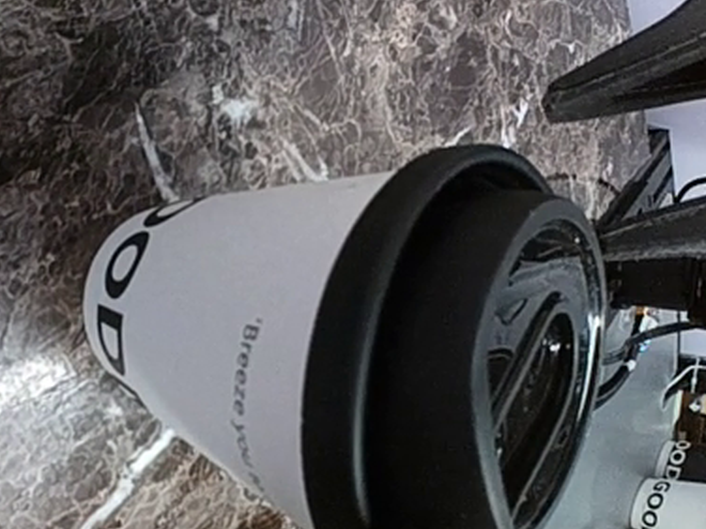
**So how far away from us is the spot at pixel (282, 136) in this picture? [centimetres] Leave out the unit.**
22.6

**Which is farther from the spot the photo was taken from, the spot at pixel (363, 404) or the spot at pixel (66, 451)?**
spot at pixel (66, 451)

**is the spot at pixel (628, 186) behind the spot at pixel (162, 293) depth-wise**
yes

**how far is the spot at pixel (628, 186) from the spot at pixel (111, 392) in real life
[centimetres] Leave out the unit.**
46.5

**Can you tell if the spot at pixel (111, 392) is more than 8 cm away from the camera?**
yes

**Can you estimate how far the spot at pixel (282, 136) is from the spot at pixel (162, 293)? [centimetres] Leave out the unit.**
11.4

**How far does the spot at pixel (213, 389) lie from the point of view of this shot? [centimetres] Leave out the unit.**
10.8

